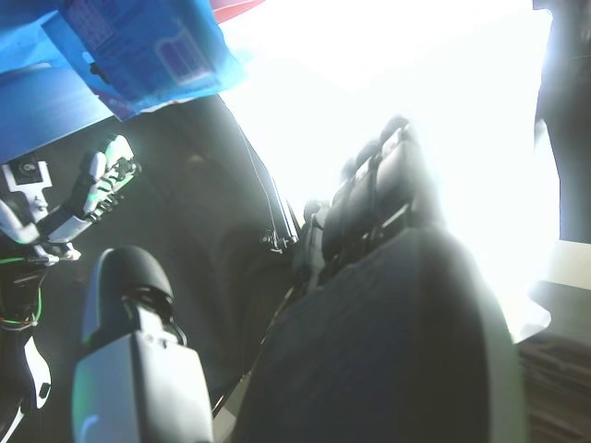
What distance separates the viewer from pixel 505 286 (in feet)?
1.58

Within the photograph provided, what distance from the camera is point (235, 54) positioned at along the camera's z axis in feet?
0.48

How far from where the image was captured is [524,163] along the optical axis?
17.74 inches

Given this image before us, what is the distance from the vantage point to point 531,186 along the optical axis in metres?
0.45
